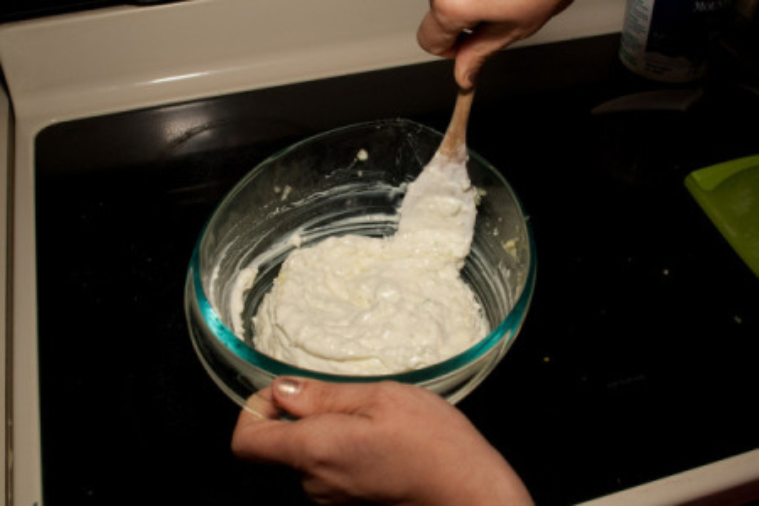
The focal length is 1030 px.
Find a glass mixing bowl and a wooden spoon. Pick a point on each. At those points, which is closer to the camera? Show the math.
Glass mixing bowl: at (341, 208), depth: about 70.6 cm
Wooden spoon: at (457, 129), depth: about 62.3 cm
Compare the depths: 62.3 < 70.6
Closer to the camera: wooden spoon
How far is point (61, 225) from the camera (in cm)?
71.6
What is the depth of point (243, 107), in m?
0.800
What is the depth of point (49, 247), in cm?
70.2
